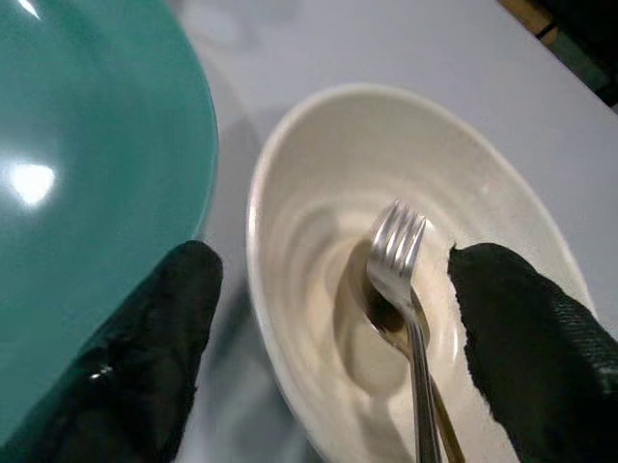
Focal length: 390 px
Do you think the surface at (76, 274) or the surface at (97, 29) is closer to the camera?
A: the surface at (97, 29)
B: the surface at (76, 274)
B: the surface at (76, 274)
The surface at (65, 126) is how far from the camera?
A: 139 millimeters
B: 218 millimeters
A: 139 millimeters
Give me the depth of the surface at (303, 58).
A: 112 millimeters
B: 358 millimeters
C: 165 millimeters
D: 243 millimeters
D: 243 millimeters
Depth estimate for the surface at (351, 44), please.
A: 146 millimeters
B: 1025 millimeters
C: 280 millimeters
D: 536 millimeters
C: 280 millimeters
Estimate how far from the lens the surface at (284, 69) is.
A: 1089 millimeters
B: 229 millimeters
C: 499 millimeters
B: 229 millimeters
The surface at (314, 335) — depth?
A: 79 millimeters
B: 158 millimeters
C: 112 millimeters
D: 224 millimeters
B: 158 millimeters
